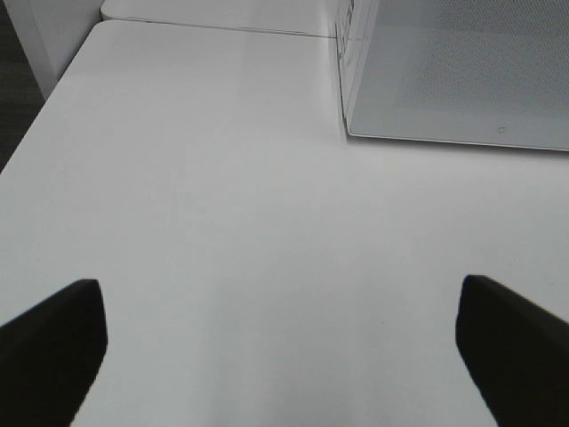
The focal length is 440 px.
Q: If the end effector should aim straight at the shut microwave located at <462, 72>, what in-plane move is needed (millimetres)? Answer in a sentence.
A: Adjust 188 mm right and 28 mm up.
